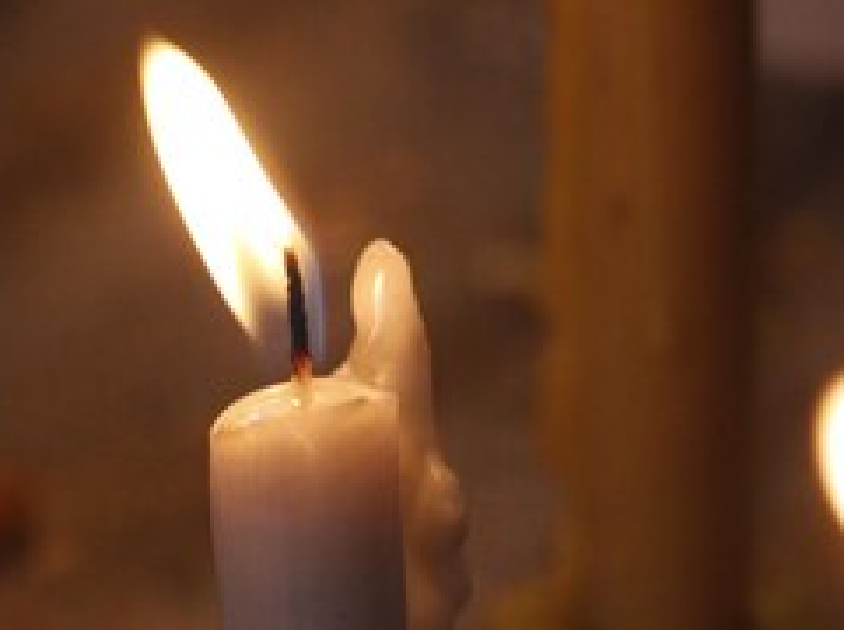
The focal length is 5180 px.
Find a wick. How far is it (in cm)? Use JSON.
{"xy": [295, 320], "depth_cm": 50.0}
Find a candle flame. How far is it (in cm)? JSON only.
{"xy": [225, 194], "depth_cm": 51.4}
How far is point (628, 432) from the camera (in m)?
0.632
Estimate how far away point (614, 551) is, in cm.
63.8
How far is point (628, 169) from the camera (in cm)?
62.4
